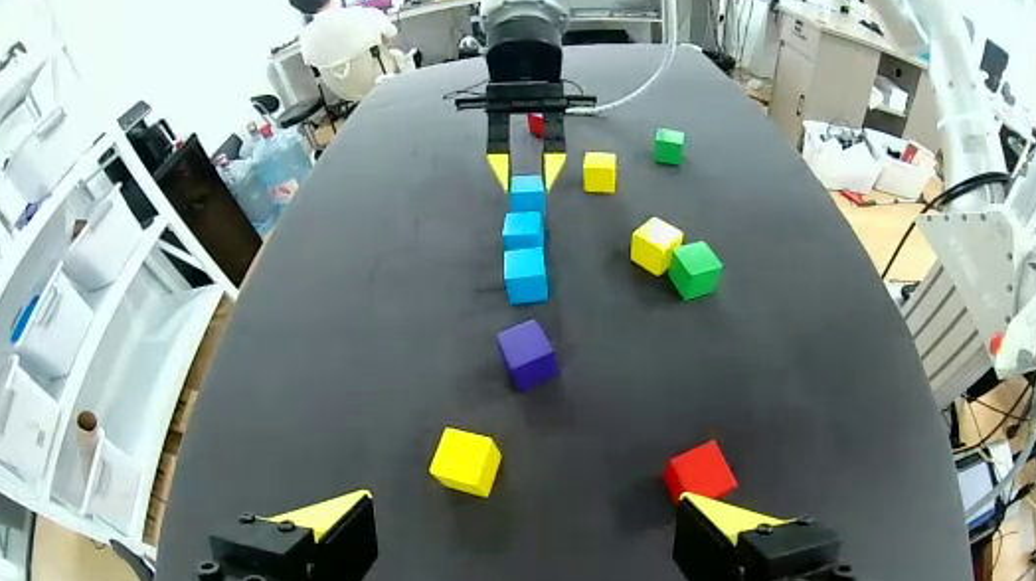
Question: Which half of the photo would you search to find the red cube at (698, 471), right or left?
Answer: right

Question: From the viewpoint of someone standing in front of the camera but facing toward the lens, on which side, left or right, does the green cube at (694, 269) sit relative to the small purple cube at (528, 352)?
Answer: left

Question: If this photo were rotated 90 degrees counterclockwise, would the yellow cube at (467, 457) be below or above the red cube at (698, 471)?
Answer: below

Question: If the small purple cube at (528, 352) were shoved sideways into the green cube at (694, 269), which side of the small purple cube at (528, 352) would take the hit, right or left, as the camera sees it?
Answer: right

